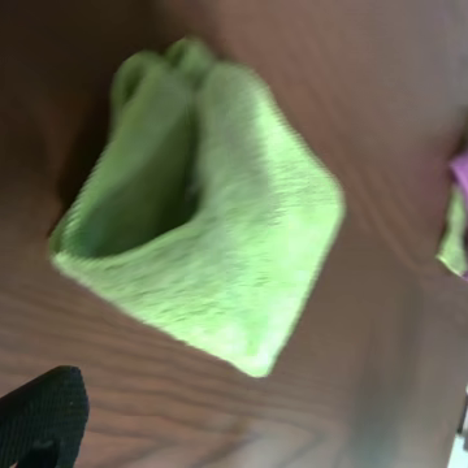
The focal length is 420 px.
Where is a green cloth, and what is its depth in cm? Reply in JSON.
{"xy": [196, 229], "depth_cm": 14.0}
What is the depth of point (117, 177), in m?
0.148
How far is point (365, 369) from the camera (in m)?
0.423
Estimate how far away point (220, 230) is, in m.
0.158
